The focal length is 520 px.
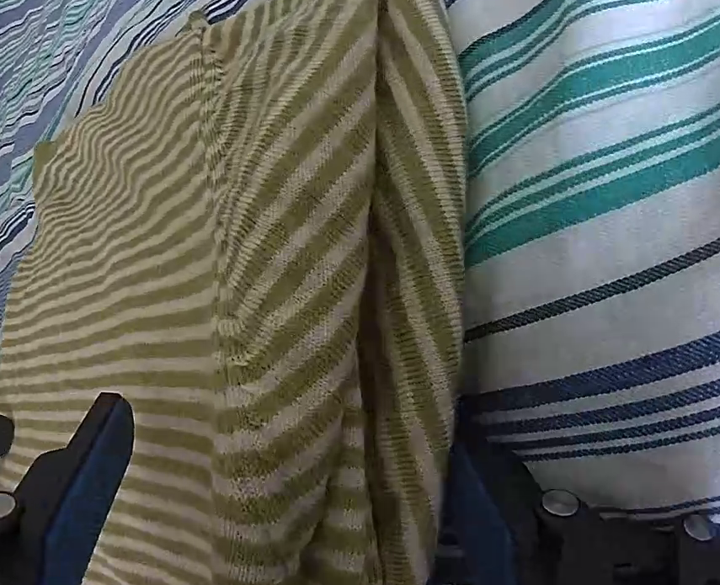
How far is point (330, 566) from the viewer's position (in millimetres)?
91

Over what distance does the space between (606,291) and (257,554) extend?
0.251ft

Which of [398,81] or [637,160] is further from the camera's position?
[398,81]

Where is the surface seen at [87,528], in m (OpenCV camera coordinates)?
(-0.049, 0.046, 0.080)

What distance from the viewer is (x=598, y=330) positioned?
0.244 ft

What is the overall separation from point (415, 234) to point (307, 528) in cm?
6.0

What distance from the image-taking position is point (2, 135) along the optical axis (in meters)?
0.551

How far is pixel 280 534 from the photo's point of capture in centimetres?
8.9

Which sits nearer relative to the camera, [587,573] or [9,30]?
[587,573]

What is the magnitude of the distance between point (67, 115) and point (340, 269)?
326 mm

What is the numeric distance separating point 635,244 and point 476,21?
0.062 metres

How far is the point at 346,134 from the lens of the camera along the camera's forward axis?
0.105 metres

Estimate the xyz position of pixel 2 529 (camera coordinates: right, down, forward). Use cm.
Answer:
(-5.6, 4.0, 6.3)

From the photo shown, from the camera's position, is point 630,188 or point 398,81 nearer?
point 630,188

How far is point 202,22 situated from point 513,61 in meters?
0.152

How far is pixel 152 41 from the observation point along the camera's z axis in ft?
0.756

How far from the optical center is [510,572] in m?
0.069

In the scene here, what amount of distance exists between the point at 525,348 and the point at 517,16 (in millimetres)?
68

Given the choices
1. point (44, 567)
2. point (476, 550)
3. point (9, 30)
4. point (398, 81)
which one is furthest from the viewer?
point (9, 30)

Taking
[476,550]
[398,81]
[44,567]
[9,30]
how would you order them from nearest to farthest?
[44,567] < [476,550] < [398,81] < [9,30]

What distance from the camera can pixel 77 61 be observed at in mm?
396

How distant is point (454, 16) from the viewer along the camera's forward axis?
0.348 ft

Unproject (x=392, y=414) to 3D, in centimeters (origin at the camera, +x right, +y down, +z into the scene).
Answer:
(0.6, 2.3, 9.6)
